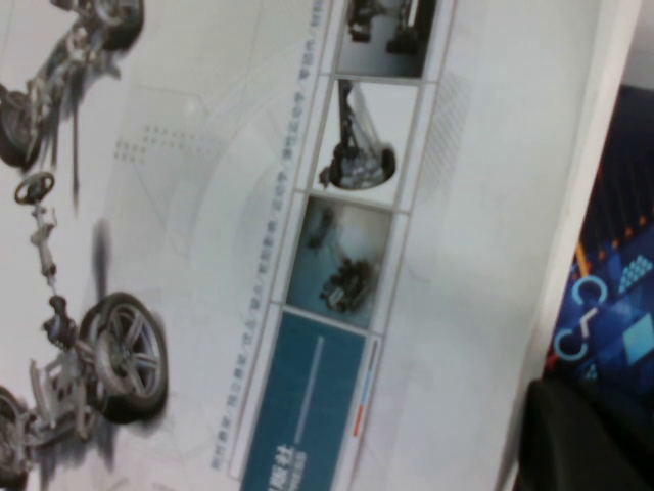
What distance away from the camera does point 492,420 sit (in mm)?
123

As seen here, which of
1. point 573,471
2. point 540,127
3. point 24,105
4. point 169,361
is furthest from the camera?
point 24,105

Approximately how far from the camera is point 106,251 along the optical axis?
17.8cm

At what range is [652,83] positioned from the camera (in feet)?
0.423

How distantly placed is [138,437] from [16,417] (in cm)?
4.7

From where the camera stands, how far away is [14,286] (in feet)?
0.639

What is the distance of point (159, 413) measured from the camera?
0.541 ft

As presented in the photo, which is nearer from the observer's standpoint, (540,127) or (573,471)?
(573,471)

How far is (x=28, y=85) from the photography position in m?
0.194

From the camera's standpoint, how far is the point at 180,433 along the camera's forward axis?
16.2 cm

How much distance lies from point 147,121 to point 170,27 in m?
0.026

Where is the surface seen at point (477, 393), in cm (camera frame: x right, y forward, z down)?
(3.1, 12.5, 2.7)

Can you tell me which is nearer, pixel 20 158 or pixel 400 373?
pixel 400 373

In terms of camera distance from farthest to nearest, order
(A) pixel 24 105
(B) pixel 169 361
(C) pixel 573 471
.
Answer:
(A) pixel 24 105
(B) pixel 169 361
(C) pixel 573 471

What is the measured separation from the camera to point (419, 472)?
5.12 inches

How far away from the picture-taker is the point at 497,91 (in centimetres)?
12.7

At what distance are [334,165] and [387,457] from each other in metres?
0.066

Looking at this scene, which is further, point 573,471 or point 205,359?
point 205,359

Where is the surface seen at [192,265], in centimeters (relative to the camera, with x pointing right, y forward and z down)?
(-3.5, 16.3, 0.2)

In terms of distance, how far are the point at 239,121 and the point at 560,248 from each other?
8.4 cm

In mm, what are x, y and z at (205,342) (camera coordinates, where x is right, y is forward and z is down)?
(-31, 159, 21)

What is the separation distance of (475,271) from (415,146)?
0.030 meters

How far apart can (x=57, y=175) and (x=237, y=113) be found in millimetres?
67
